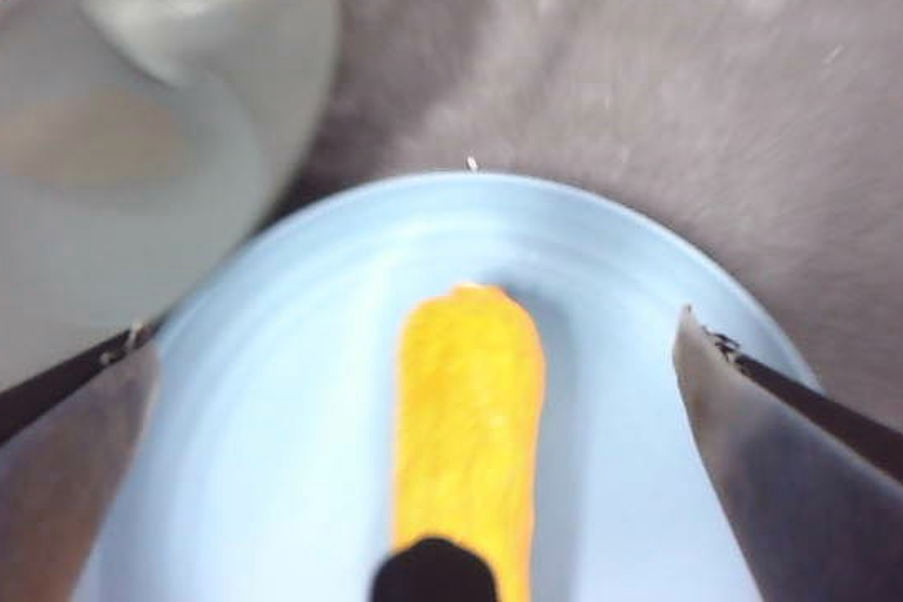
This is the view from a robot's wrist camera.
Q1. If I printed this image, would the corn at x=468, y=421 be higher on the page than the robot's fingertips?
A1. nope

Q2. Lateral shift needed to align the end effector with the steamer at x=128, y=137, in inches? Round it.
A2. 3 inches to the left

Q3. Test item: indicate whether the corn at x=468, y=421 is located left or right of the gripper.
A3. right

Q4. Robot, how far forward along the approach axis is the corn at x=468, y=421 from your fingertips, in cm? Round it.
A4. approx. 4 centimeters

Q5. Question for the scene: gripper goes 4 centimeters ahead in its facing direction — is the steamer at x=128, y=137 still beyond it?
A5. yep

